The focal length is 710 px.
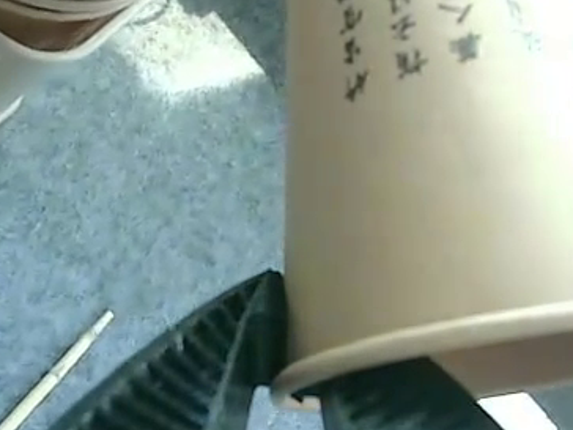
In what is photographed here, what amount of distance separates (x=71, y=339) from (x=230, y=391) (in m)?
0.242

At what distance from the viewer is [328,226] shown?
0.109m

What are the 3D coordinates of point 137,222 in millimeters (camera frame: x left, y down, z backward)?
(72, 4, -354)

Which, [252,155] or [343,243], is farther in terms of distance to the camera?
[252,155]

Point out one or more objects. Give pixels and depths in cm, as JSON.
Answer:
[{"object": "smooth tan paper cup", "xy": [474, 112], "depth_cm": 10.0}]

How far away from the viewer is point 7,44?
17.0 cm

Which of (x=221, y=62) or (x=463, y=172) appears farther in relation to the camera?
(x=221, y=62)

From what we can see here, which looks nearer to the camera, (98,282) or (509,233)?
(509,233)

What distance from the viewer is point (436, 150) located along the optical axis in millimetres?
99

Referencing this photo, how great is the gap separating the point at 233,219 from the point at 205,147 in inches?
1.66

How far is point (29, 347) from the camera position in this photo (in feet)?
1.032

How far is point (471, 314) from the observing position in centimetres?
8.9

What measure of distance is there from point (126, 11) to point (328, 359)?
119 millimetres

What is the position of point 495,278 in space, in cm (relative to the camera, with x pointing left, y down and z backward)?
(-2.6, 0.8, -8.9)

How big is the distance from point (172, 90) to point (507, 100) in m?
0.297

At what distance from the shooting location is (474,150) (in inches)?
3.83

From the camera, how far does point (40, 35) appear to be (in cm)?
17.7

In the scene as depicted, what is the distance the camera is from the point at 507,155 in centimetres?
9.6
